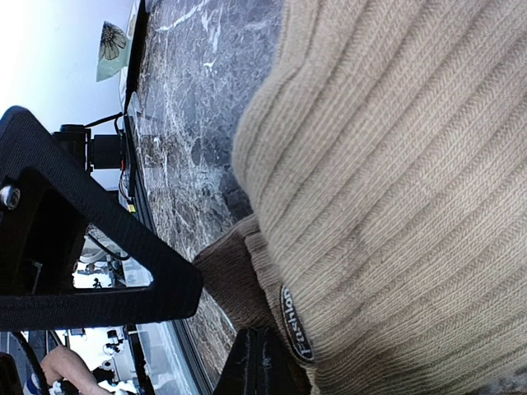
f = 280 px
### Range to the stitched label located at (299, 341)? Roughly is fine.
about 8 centimetres

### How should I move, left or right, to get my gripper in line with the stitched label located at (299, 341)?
right

